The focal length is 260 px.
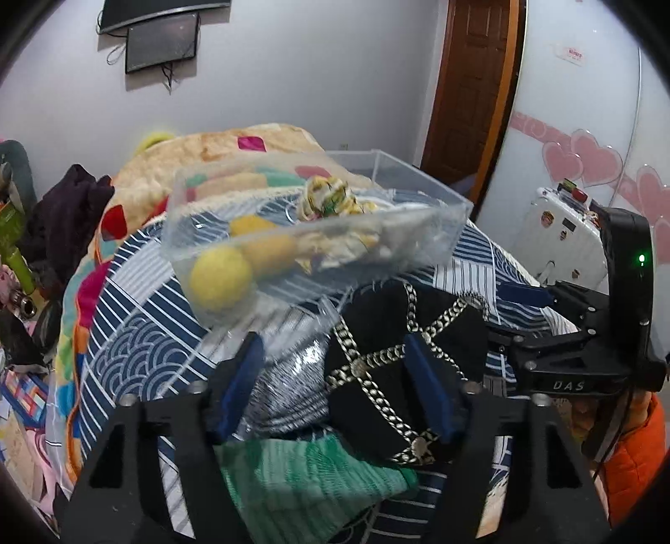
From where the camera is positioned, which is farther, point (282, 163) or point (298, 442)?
point (282, 163)

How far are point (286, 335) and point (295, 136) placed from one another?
31.42 inches

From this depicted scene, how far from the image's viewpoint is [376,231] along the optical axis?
0.183m

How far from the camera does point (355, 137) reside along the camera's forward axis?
70.31 inches

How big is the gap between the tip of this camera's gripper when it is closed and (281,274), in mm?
61

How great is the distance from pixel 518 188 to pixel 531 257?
1.819 feet

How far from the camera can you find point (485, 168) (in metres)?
1.103

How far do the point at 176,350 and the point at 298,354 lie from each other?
93mm

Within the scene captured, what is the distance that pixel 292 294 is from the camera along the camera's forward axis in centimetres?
18.8

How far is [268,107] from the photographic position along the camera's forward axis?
1.302m

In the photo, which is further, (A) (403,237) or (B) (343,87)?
(B) (343,87)

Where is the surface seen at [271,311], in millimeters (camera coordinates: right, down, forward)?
(-49, 31, 190)

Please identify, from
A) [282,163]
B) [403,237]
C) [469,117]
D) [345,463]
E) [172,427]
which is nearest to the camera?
[172,427]

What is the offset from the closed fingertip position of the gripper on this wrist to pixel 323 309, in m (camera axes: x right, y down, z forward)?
(-0.009, -0.005, 0.069)

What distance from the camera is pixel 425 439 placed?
91mm

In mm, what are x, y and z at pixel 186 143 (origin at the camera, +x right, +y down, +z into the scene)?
(-446, -381, 607)

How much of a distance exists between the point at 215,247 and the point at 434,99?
240.7 centimetres

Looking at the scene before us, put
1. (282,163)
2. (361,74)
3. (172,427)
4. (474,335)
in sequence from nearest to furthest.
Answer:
(172,427) < (474,335) < (282,163) < (361,74)

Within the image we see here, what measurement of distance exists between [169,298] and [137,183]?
1.798 ft

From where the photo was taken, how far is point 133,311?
0.166m

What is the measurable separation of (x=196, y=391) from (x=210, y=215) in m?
0.261

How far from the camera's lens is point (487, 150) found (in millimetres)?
1049

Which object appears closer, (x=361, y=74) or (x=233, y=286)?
(x=233, y=286)

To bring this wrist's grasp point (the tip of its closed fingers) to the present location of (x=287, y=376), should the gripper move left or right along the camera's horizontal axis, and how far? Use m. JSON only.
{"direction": "left", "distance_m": 0.026}

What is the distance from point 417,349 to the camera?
0.327 ft

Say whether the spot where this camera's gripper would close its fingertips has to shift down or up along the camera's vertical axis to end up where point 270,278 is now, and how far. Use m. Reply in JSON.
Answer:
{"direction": "up", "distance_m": 0.029}

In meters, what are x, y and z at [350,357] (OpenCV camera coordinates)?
(0.007, 0.041, 0.117)
